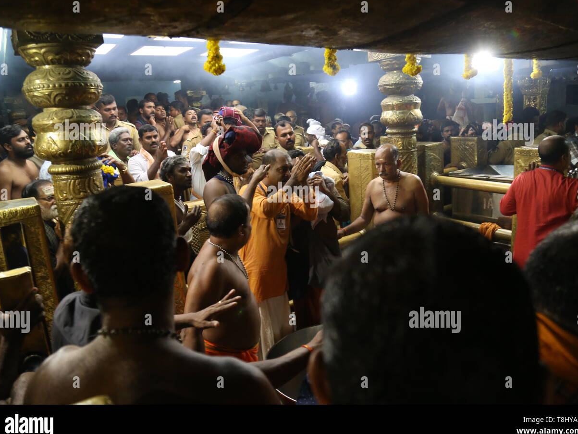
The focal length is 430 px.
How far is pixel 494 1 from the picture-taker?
1.54 metres

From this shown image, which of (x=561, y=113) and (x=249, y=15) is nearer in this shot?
(x=249, y=15)

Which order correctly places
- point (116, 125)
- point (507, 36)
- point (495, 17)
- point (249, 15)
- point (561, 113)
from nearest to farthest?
point (249, 15)
point (495, 17)
point (507, 36)
point (116, 125)
point (561, 113)

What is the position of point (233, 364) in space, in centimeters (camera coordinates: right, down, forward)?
(-14, 37, 109)

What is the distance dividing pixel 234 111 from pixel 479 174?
3596 millimetres

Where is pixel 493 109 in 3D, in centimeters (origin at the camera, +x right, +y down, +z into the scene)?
(667, -348, 1409)

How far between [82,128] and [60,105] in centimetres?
16

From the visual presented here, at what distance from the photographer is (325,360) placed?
0.71 meters

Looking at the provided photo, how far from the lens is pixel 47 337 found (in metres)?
2.35

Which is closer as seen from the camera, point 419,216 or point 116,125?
point 419,216

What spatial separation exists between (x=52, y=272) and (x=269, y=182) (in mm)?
1676

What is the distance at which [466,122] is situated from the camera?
11.0 meters

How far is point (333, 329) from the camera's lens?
671 millimetres

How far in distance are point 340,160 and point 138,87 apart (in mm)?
7980

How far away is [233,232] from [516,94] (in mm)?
13526

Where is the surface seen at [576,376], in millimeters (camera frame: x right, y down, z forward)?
(705, 389, 1057)

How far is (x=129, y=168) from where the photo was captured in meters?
4.91

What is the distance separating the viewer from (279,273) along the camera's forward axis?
3409mm

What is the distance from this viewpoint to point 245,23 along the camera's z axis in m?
1.52

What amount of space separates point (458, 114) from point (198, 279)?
1060 centimetres

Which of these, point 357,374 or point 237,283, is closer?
point 357,374

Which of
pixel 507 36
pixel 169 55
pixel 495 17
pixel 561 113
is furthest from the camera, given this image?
pixel 169 55

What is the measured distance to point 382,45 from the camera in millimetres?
2128
